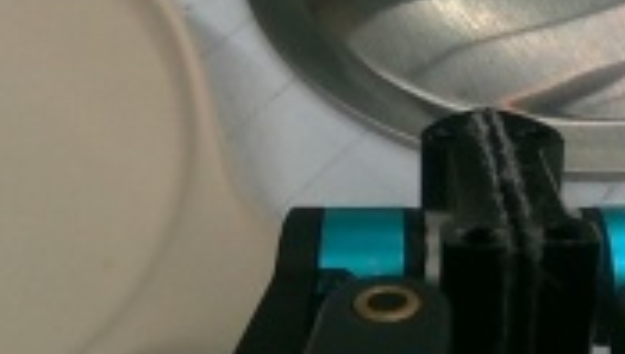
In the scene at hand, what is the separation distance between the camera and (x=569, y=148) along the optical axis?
121 mm

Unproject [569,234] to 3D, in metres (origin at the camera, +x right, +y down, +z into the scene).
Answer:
(0.024, 0.005, 0.071)

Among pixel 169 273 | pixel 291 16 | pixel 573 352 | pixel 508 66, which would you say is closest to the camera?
pixel 573 352

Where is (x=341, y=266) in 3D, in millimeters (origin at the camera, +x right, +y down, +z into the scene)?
(3, 9, 81)

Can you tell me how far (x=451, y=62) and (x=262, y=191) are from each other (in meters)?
0.04

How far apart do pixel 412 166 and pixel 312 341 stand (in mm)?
72

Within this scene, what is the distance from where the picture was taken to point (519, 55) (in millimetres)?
132

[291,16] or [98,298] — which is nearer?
[98,298]

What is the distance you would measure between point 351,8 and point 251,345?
0.293ft

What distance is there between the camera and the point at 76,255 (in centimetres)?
10.9

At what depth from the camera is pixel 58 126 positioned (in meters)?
0.12

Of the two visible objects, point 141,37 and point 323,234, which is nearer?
point 323,234

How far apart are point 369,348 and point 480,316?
0.01 m

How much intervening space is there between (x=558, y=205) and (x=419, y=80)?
0.06 m

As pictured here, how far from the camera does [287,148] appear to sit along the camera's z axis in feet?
0.46

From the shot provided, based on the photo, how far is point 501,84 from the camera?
0.13 metres

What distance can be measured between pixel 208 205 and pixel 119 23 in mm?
38

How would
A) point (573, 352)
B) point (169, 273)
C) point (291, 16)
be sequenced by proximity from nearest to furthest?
point (573, 352) → point (169, 273) → point (291, 16)

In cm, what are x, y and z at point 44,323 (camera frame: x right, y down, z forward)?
(-3.5, 1.9, 10.8)

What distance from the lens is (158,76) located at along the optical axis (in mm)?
119

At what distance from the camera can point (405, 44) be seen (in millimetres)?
140

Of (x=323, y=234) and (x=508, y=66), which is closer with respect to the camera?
(x=323, y=234)

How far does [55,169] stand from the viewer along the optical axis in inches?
4.45
